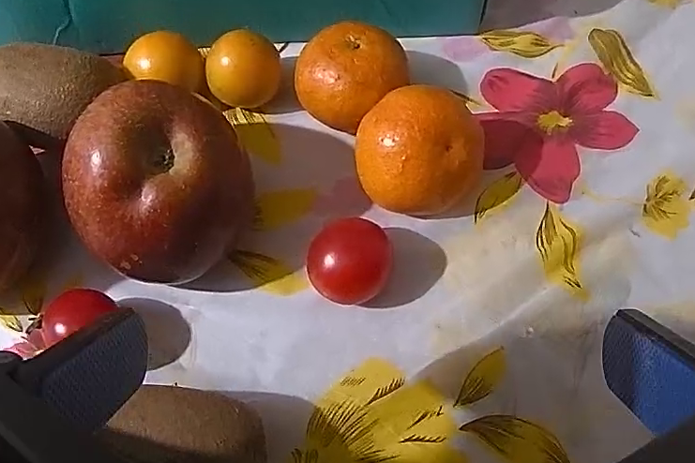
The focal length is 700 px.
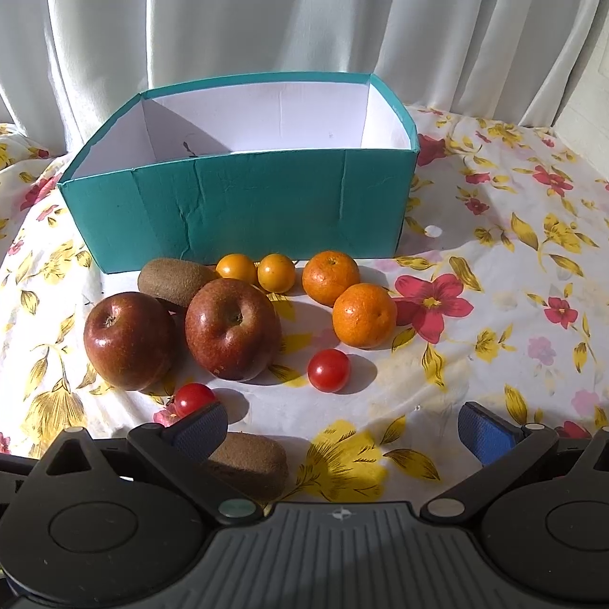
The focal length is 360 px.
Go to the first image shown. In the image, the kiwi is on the left.
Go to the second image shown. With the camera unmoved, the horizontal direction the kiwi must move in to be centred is right.
